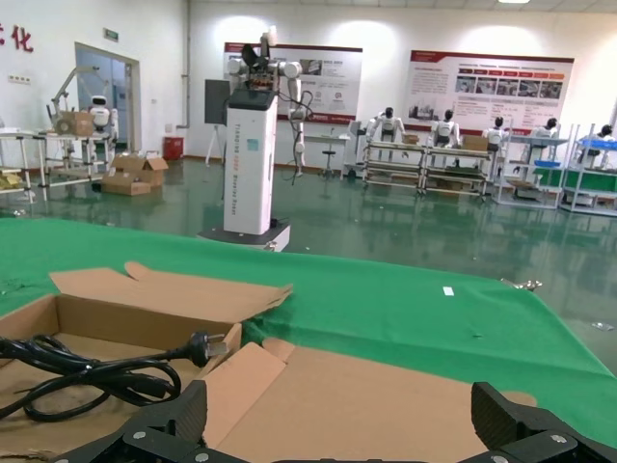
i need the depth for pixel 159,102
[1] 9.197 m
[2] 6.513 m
[2]
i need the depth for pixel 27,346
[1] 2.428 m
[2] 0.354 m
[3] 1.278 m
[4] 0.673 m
[2]
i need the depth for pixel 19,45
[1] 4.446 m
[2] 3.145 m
[1]
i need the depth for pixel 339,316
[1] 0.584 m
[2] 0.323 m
[1]
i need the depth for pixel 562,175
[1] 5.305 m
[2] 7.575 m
[1]
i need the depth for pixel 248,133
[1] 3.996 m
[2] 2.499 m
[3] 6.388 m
[2]
